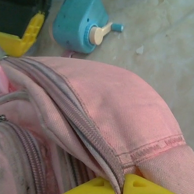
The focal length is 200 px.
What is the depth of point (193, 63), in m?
0.28
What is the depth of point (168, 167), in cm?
9.0
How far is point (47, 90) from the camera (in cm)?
11.1
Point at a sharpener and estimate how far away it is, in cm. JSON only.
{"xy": [79, 20], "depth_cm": 28.5}
